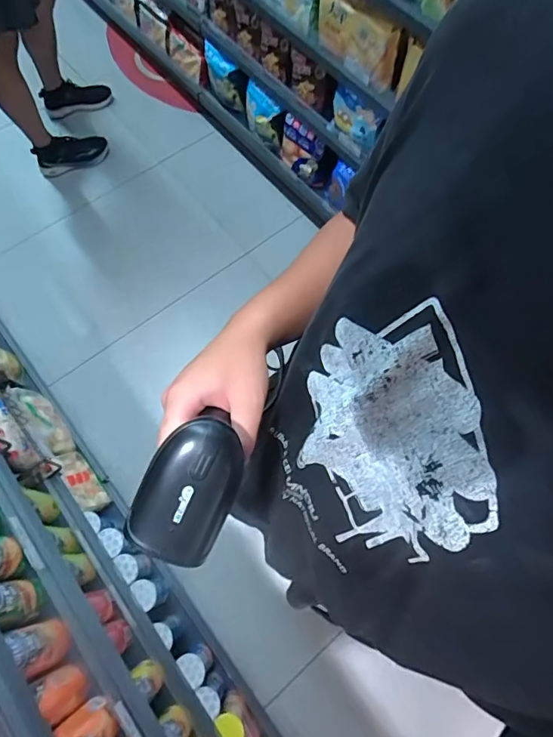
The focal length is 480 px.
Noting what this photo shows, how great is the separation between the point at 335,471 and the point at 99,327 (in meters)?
1.494

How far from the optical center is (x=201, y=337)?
6.146 ft

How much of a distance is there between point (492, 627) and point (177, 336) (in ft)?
5.449

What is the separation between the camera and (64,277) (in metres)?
1.755

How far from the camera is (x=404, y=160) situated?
30.4 centimetres

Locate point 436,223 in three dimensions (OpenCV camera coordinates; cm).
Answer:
(9.0, -8.2, 26.9)

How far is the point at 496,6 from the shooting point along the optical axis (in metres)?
0.258

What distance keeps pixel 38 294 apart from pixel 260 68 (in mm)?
1135

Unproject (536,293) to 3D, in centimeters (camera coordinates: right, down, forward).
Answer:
(12.0, -3.5, 22.2)

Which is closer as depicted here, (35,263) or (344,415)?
(344,415)

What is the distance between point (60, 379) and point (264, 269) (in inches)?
34.27

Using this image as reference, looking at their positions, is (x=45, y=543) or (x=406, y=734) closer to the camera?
(x=45, y=543)

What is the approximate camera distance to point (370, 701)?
133.5 centimetres

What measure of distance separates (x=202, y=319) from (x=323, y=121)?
2.703 feet

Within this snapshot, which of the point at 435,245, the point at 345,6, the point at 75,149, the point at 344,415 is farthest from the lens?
the point at 75,149

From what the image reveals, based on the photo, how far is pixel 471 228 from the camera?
24.8 centimetres

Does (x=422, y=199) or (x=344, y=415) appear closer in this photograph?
(x=422, y=199)

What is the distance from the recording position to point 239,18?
162.0 centimetres

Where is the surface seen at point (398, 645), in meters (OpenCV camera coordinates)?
(0.093, 0.210, 0.374)

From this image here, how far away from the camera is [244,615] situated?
4.440ft

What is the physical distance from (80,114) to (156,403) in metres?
1.328

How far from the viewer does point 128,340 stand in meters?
1.698

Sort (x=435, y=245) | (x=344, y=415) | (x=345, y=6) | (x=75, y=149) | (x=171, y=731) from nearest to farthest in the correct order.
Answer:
1. (x=435, y=245)
2. (x=344, y=415)
3. (x=171, y=731)
4. (x=345, y=6)
5. (x=75, y=149)
